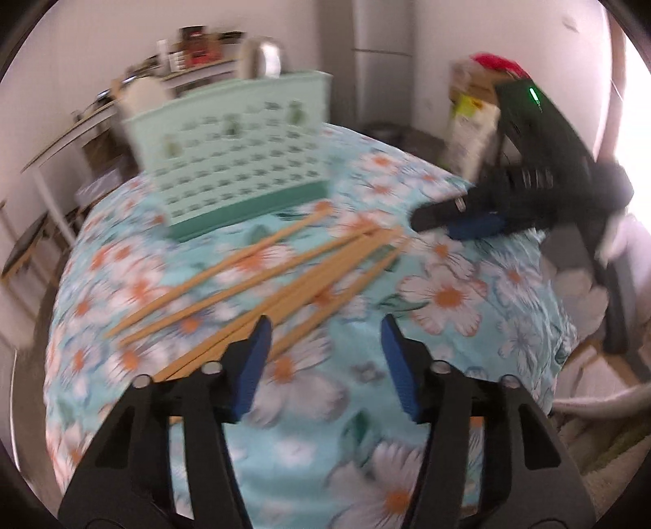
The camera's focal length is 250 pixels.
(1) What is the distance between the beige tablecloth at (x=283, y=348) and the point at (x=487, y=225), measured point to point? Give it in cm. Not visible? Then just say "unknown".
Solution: unknown
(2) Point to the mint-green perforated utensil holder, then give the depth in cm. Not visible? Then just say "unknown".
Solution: (x=240, y=163), 21.6 centimetres
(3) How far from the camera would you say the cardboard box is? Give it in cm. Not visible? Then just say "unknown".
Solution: 111.7
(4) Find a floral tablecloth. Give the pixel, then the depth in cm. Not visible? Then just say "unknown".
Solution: (x=448, y=293), 17.0 centimetres
